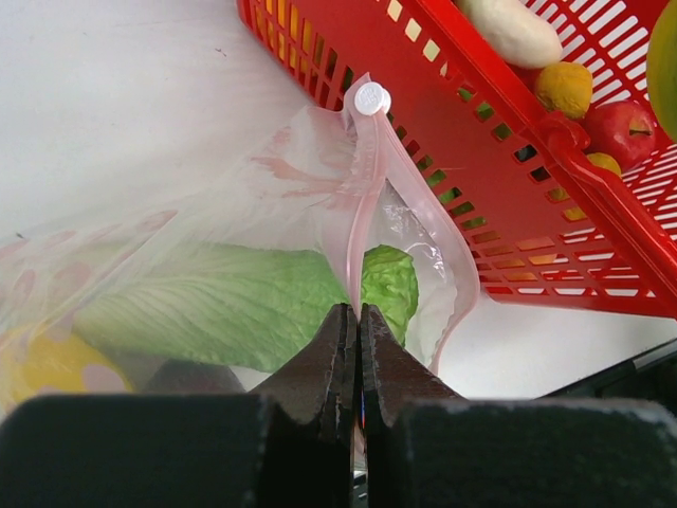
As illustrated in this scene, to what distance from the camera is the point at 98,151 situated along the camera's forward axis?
15.34 inches

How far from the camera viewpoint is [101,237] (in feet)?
1.211

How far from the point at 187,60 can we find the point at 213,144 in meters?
0.082

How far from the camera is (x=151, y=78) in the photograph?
41.0 centimetres

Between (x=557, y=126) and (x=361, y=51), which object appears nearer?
(x=557, y=126)

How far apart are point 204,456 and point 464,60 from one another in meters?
0.236

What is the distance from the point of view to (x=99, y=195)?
38.3 centimetres

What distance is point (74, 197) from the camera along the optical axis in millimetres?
379

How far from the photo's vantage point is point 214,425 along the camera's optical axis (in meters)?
0.033

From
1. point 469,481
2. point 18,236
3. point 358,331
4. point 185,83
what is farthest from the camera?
point 185,83

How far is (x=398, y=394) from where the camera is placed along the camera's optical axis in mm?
77

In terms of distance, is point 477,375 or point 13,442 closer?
point 13,442

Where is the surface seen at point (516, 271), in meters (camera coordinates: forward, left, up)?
(0.351, -0.139, -0.013)

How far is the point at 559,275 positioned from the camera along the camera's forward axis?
12.34 inches

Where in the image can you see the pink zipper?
[371,202]

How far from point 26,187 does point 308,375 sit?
0.381m

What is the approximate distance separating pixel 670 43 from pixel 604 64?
1.198 feet

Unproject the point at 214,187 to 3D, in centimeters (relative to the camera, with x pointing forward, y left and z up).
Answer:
(39.9, 10.6, 5.7)
